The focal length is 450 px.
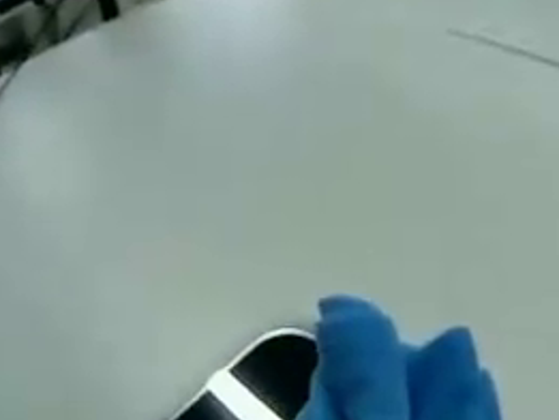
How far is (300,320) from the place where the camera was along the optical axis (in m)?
0.17

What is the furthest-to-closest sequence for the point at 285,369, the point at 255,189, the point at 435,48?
the point at 435,48, the point at 255,189, the point at 285,369

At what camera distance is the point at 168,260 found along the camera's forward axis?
0.20 m

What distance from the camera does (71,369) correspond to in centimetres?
16.3

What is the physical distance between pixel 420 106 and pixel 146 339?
21.1 cm

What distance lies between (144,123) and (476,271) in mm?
239

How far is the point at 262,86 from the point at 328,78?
0.05m

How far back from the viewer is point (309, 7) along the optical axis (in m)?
0.47

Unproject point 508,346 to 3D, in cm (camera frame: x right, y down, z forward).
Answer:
(8.0, 4.8, 14.1)

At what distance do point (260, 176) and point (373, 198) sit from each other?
0.06m

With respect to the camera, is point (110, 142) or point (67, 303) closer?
point (67, 303)

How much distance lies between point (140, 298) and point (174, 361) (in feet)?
0.12

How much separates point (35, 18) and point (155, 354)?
3005mm

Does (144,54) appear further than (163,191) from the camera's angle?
Yes

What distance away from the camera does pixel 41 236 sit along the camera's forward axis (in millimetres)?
231

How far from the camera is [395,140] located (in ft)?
0.81

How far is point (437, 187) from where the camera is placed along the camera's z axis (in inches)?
8.29

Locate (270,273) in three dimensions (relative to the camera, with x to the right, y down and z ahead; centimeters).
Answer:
(-0.4, 2.6, 18.5)

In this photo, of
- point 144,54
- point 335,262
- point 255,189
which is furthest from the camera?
point 144,54

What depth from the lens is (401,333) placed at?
6.05 inches

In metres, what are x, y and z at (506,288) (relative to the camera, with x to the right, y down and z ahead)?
(0.088, 0.030, 0.160)

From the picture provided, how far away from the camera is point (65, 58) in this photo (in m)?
0.49
